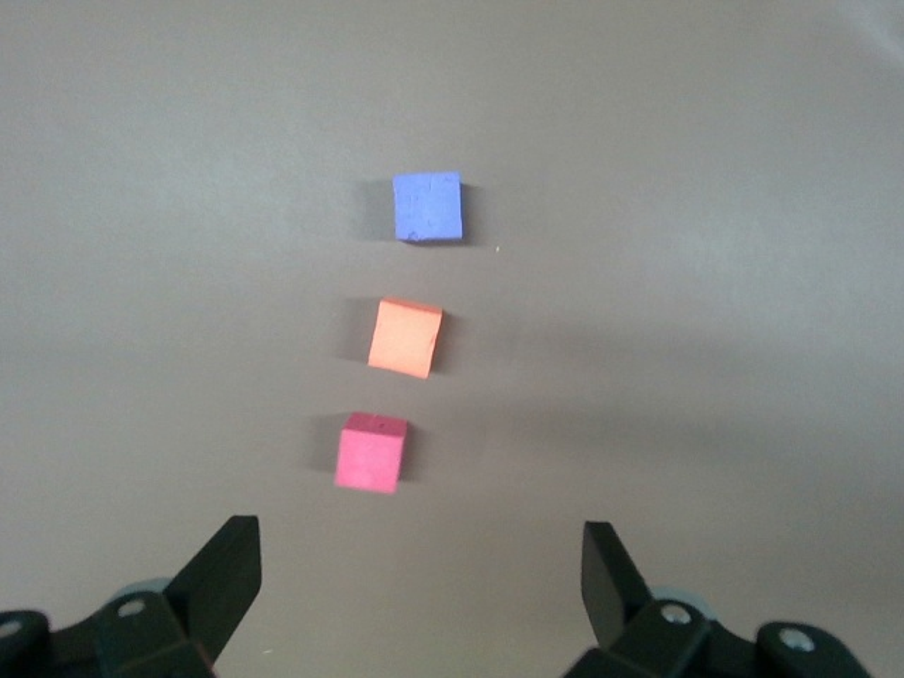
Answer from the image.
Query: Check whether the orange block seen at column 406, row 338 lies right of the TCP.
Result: No
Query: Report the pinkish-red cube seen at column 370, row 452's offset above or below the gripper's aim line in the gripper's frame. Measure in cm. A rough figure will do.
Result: 8 down
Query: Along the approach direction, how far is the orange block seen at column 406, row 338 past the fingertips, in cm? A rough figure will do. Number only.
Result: 37
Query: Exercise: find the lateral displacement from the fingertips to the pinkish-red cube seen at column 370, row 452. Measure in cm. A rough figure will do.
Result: 7 to the left
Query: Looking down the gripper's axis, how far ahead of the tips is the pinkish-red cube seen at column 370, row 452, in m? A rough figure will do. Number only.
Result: 0.37
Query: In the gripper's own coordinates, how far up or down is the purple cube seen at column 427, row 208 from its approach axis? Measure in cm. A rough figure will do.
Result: 16 up
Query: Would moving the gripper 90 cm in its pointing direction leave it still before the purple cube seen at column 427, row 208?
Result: No
